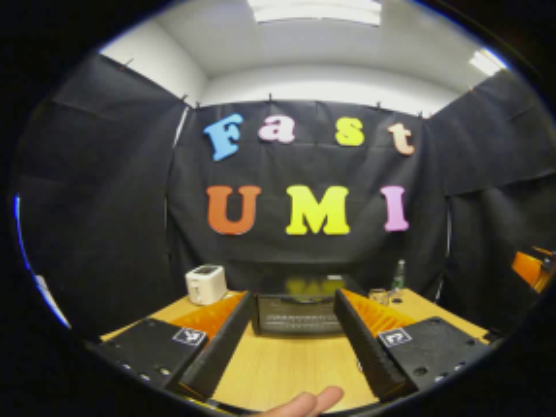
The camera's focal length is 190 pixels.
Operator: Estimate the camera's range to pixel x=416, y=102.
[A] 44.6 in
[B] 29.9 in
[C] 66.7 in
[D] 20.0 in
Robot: [A] 44.6 in
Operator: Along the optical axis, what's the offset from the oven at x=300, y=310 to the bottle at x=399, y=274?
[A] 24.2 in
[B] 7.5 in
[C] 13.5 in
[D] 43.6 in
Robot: [B] 7.5 in
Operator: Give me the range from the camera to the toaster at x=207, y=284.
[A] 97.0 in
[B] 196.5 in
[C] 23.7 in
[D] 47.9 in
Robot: [C] 23.7 in
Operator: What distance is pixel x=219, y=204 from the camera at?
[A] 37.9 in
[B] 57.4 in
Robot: [A] 37.9 in
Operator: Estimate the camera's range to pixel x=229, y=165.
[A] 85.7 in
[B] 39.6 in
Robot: [B] 39.6 in
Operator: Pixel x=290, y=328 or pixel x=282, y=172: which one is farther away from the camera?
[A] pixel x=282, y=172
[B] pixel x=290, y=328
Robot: [A] pixel x=282, y=172
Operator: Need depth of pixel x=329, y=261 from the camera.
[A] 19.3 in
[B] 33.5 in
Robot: [B] 33.5 in
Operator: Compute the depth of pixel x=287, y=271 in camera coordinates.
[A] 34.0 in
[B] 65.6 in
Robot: [A] 34.0 in
